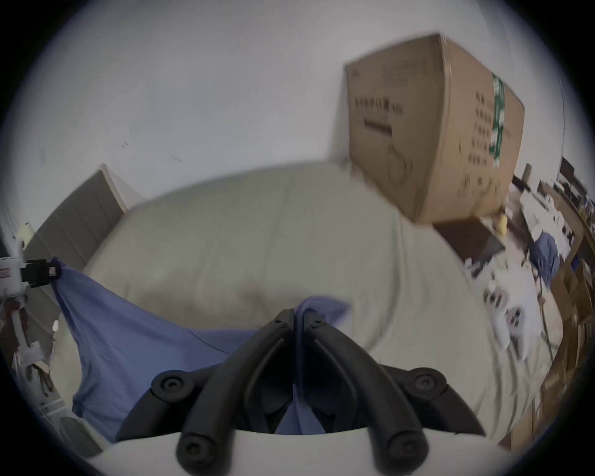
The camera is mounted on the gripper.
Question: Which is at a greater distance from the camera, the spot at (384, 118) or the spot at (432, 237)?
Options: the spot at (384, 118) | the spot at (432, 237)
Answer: the spot at (384, 118)

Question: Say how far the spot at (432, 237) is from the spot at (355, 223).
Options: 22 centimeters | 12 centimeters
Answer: 22 centimeters

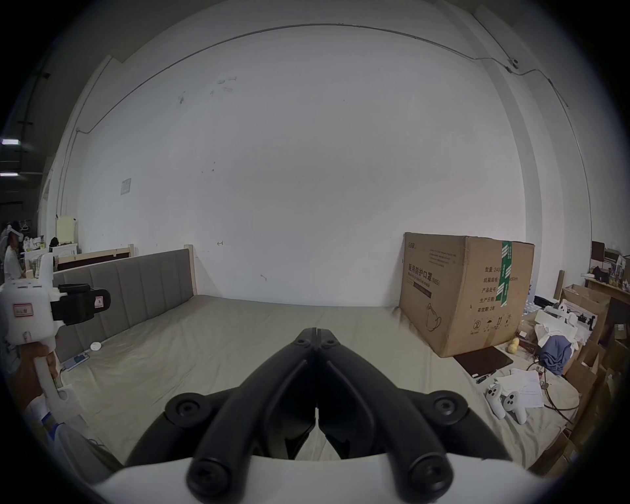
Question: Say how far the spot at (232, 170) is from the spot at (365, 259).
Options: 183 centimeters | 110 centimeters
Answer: 110 centimeters

